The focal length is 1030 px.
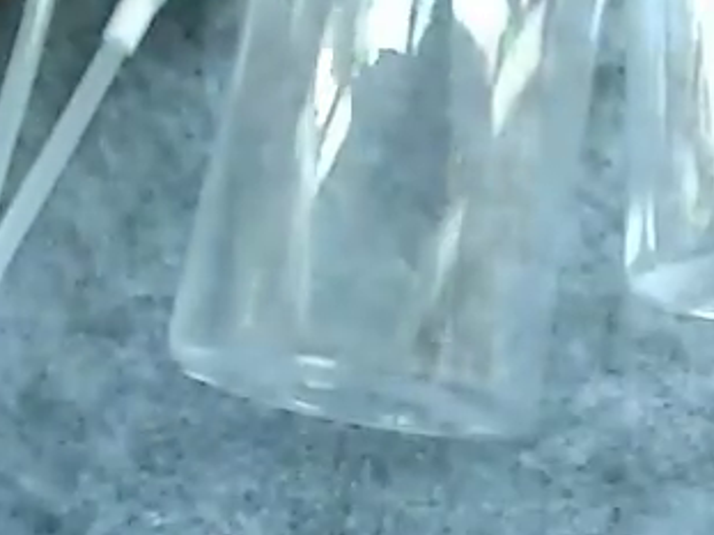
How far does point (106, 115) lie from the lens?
0.463 feet

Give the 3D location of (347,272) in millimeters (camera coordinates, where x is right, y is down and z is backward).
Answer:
(-1, 1, -139)

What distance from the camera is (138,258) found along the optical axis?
137 mm

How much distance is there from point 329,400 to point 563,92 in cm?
5.4

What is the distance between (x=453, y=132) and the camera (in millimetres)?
146

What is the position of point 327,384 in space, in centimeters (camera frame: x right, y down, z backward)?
(-0.4, 1.5, -13.5)

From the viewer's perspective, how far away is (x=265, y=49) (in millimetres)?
146

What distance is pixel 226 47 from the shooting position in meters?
0.145

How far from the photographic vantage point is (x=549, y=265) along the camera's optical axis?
143 mm

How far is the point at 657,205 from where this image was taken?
5.76 inches

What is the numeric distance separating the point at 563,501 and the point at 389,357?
0.030 meters

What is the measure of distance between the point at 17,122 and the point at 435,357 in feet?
0.209

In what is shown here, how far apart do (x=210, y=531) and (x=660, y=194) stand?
7.7 cm

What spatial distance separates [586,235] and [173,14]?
6.4 centimetres

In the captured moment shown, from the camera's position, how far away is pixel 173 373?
0.134m

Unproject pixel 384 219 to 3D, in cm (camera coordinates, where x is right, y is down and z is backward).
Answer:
(0.4, -0.6, -14.2)

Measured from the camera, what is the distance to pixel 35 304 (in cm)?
13.5

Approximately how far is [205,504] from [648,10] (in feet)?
0.304
